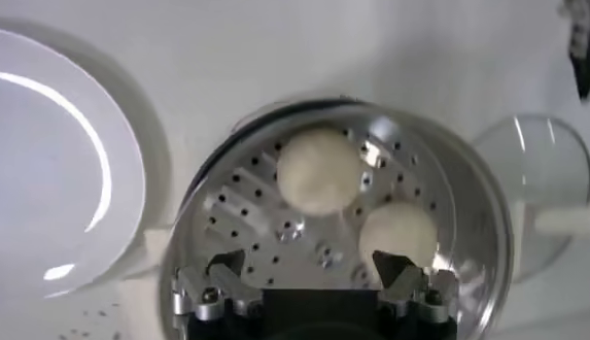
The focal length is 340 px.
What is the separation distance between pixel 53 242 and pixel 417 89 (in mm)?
530

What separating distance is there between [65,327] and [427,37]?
64.6 centimetres

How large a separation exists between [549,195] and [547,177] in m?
0.03

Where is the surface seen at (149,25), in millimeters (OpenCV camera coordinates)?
(-170, -170, 397)

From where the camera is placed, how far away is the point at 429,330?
0.456 feet

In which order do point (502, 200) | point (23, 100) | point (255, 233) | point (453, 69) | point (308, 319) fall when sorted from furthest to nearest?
point (453, 69) → point (23, 100) → point (255, 233) → point (502, 200) → point (308, 319)

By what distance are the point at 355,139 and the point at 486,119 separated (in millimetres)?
304

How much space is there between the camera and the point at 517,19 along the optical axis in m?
0.48

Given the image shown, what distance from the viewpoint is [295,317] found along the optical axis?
0.14 metres

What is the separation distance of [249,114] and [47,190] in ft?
0.87

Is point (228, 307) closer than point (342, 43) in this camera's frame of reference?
Yes

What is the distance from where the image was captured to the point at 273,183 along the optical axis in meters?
0.32

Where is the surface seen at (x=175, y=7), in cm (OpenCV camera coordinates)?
(-14.0, -19.0, 39.8)

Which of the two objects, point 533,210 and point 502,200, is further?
point 533,210

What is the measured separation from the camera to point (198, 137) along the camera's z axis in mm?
437

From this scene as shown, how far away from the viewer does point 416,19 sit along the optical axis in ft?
1.50

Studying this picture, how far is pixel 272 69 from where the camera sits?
1.429ft

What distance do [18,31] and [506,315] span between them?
84.3 centimetres

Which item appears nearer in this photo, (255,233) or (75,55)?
(255,233)

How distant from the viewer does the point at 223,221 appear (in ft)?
1.05

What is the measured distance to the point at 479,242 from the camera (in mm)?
327

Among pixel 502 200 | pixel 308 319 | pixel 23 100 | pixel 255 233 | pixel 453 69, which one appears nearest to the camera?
pixel 308 319

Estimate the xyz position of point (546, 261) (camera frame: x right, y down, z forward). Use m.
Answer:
(0.449, 0.163, 0.594)
